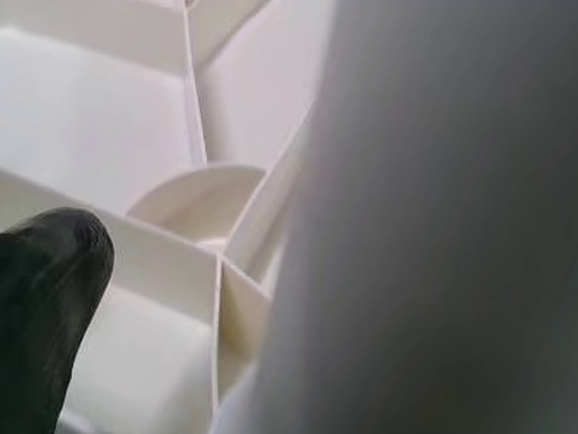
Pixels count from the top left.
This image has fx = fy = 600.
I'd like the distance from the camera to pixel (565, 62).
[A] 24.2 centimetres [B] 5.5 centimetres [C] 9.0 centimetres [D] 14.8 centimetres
B
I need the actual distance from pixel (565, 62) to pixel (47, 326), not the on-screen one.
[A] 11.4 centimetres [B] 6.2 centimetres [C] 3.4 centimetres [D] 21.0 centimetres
B
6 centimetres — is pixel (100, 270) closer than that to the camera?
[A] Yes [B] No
B
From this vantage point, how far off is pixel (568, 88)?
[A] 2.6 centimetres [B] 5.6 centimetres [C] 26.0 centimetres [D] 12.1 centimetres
B
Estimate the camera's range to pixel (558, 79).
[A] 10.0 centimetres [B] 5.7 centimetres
B
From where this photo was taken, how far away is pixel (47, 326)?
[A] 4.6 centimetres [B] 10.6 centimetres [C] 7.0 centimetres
C
